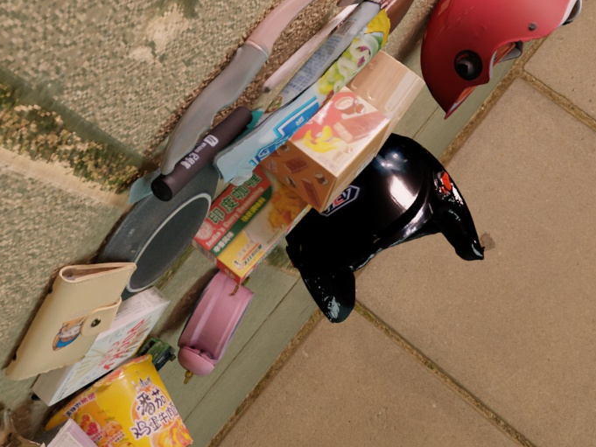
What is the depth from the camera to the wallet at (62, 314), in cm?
65.7
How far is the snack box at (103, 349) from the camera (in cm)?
79.7
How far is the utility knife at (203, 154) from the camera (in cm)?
67.9
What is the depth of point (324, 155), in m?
0.781
